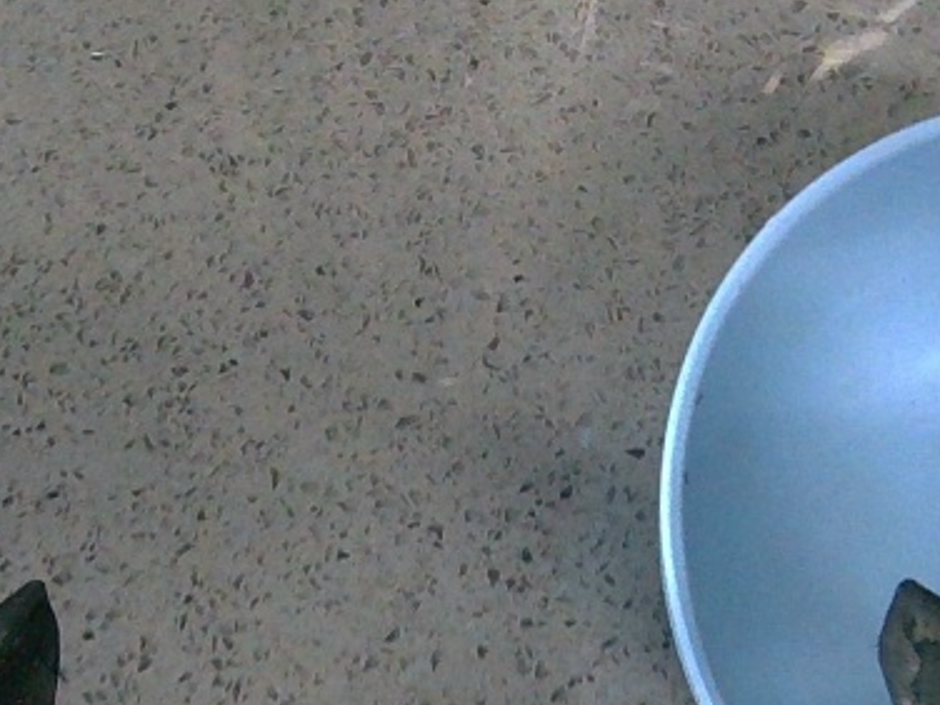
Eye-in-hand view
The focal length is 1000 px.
what is distance of the bowl @ (923,381) to the camera
Give it in centimetres. No need to be exact. Tell me briefly.
About 19 cm from the camera.
Is the bowl @ (923,381) right of the gripper or left of it? Tell me briefly.
Easy: right.
